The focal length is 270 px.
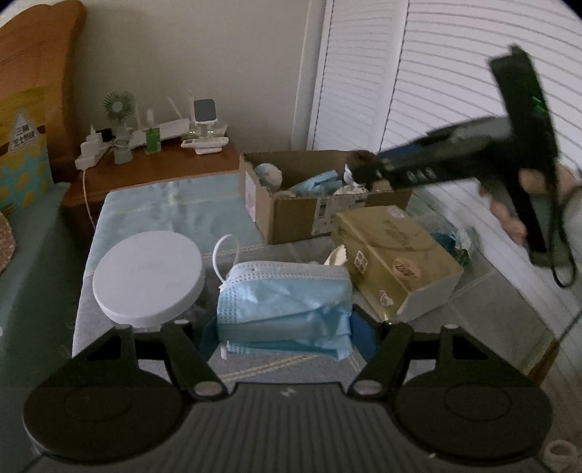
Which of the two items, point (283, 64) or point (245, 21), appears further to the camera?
point (283, 64)

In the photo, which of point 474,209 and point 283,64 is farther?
point 283,64

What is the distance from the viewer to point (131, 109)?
1.915ft

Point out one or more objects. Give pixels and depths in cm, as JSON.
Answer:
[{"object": "tan carton", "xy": [393, 251], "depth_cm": 25.4}, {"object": "cream cloth", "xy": [337, 257], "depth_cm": 24.3}, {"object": "white lid", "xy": [147, 277], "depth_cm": 19.0}, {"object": "box", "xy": [291, 215], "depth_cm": 31.4}]

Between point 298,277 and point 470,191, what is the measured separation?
1.360ft

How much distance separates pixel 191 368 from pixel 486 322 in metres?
0.341

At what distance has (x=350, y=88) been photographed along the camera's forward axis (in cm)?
71.1

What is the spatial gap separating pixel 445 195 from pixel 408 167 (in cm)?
35.7

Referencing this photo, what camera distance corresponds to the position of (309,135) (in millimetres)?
1024

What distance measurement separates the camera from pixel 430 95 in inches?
16.49

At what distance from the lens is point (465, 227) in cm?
41.6

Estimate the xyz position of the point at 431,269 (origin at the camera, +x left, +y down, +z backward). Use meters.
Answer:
(-0.140, 0.025, -0.239)

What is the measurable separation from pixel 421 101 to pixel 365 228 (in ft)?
1.221

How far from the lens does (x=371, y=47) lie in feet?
1.867

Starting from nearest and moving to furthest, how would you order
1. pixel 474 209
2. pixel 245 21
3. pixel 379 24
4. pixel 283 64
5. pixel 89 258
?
pixel 89 258 < pixel 474 209 < pixel 379 24 < pixel 245 21 < pixel 283 64

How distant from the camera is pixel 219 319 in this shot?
13.0 cm

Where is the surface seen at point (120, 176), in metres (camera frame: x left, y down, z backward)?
(0.424, -0.172, -0.575)

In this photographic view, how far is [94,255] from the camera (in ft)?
0.948
